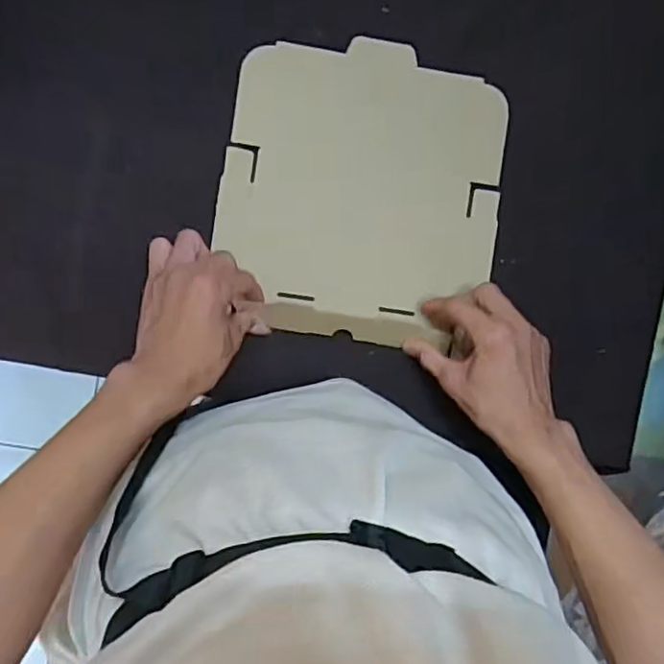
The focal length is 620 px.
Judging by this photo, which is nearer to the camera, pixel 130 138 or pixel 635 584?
pixel 635 584

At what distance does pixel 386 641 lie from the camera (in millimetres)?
231

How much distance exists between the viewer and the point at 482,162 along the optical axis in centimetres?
58.0

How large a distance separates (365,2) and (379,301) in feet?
0.91

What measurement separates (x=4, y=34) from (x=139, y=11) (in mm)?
125

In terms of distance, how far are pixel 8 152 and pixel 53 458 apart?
320 millimetres

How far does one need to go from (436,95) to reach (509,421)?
0.31 meters

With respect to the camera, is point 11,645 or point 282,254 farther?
point 282,254

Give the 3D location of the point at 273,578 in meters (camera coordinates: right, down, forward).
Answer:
(-0.026, 0.109, 0.274)

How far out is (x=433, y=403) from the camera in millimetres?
565

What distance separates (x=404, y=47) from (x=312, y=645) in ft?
1.70

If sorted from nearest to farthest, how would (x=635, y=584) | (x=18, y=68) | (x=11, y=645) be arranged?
(x=11, y=645)
(x=635, y=584)
(x=18, y=68)

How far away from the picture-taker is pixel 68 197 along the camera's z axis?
56.3 cm

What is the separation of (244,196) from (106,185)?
125 millimetres

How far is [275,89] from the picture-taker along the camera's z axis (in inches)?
22.38

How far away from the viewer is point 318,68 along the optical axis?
0.57 m

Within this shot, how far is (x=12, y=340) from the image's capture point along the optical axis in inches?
21.98

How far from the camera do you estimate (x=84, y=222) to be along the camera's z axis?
0.56 meters

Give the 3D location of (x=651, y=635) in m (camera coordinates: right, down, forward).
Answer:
(0.189, 0.180, 0.366)

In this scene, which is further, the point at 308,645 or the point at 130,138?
the point at 130,138

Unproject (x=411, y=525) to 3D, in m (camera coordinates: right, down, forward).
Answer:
(0.042, 0.104, 0.331)

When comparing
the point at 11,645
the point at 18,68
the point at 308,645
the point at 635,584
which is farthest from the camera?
the point at 18,68

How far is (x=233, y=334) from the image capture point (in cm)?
50.2
